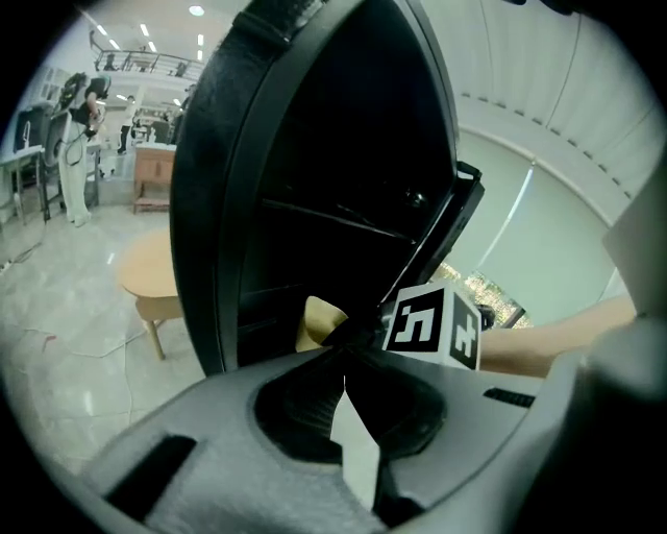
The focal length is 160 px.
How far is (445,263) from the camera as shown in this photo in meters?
1.94

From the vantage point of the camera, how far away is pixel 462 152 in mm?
1557

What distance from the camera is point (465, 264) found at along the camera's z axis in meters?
1.76
